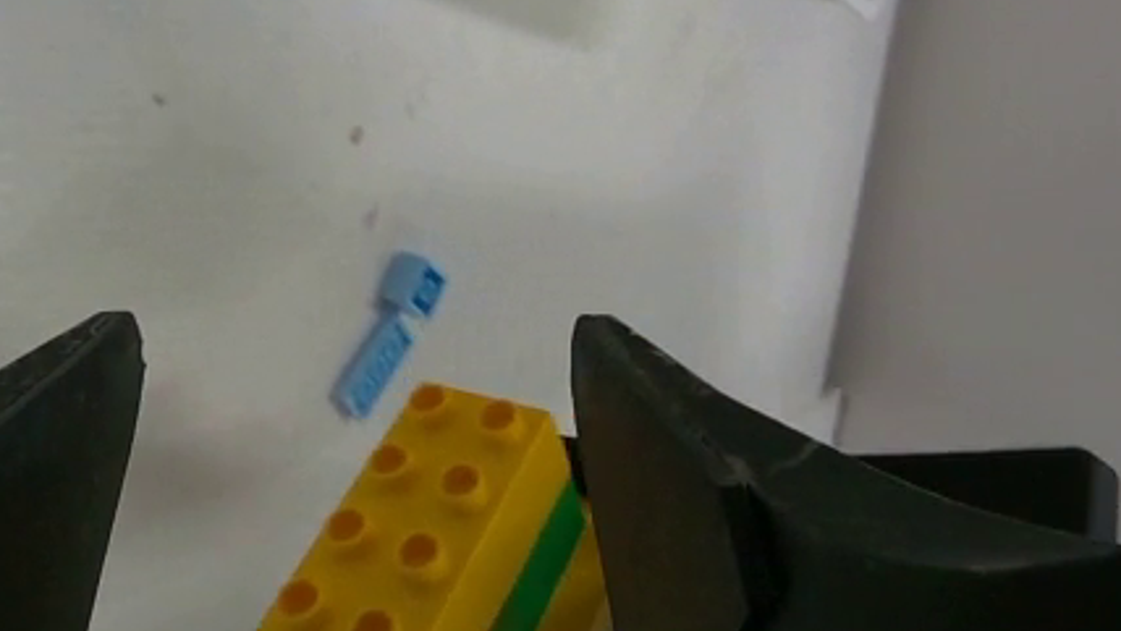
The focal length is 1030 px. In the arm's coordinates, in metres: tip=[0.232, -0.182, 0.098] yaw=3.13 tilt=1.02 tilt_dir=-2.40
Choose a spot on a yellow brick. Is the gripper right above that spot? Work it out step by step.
Yellow brick: pixel (383, 616)
Spot straight below the gripper: (10, 224)
Offset right in the image ≈ 0.010 m
Offset up in the image ≈ -0.056 m
Image right, in the arm's axes = (cos(yaw), sin(yaw)) = (cos(3.13), sin(3.13)) = (-1.000, 0.012)
Image up, in the arm's axes = (-sin(yaw), cos(yaw)) = (-0.012, -1.000)
Move = offset right × image right + offset up × image up = 0.010 × (-1.000, 0.012) + (-0.056) × (-0.012, -1.000) = (-0.009, 0.056) m
Goal = tip + move = (0.232, -0.182) + (-0.009, 0.056) = (0.223, -0.126) m
Distance to move = √((-0.009)² + 0.056²) = 0.057 m
Lined up (within 0.02 m)? 0.057 ≥ 0.02, so no
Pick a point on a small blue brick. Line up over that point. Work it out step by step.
Small blue brick: pixel (370, 373)
Spot straight below the gripper: (10, 224)
Offset right in the image ≈ 0.111 m
Offset up in the image ≈ -0.070 m
Image right, in the arm's axes = (cos(yaw), sin(yaw)) = (cos(3.13), sin(3.13)) = (-1.000, 0.012)
Image up, in the arm's axes = (-sin(yaw), cos(yaw)) = (-0.012, -1.000)
Move = offset right × image right + offset up × image up = 0.111 × (-1.000, 0.012) + (-0.070) × (-0.012, -1.000) = (-0.110, 0.071) m
Goal = tip + move = (0.232, -0.182) + (-0.110, 0.071) = (0.122, -0.111) m
Distance to move = √((-0.110)² + 0.071²) = 0.131 m
Lined up before moving (within 0.02 m)? 0.131 ≥ 0.02, so no
